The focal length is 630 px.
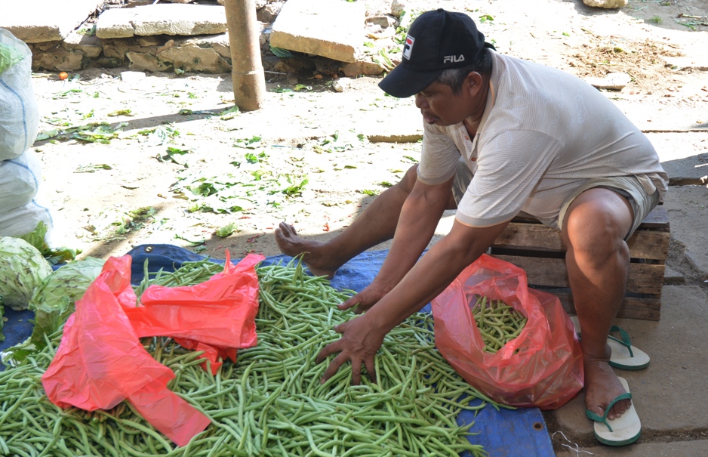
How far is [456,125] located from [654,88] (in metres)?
4.32

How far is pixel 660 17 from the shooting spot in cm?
725

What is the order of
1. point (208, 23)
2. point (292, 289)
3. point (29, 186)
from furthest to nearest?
point (208, 23) → point (29, 186) → point (292, 289)

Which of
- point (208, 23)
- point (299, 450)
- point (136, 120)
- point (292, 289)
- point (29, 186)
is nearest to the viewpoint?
point (299, 450)

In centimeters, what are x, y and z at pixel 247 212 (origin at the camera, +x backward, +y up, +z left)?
(-384, 10, 65)

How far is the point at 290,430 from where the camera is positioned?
187 cm

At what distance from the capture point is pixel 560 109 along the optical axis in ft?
6.58

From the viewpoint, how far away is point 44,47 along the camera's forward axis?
636 centimetres

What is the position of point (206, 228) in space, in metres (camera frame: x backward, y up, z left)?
(-3.66, 0.00, 0.86)

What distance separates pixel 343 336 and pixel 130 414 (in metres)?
0.71

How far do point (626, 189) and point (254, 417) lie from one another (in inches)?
57.8

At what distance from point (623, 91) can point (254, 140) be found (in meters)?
3.31

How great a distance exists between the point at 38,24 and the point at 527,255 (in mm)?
5535

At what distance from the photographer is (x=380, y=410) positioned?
6.50ft

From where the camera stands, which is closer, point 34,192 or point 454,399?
point 454,399

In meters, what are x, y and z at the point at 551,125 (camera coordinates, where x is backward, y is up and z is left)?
(-1.96, 0.32, -0.61)

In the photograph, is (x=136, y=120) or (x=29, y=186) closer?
(x=29, y=186)

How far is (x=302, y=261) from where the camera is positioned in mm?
2777

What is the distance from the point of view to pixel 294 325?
235cm

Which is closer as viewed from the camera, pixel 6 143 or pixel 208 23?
pixel 6 143

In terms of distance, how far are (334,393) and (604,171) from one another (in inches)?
47.6

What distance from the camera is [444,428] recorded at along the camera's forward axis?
197cm

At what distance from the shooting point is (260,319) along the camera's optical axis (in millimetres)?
2364
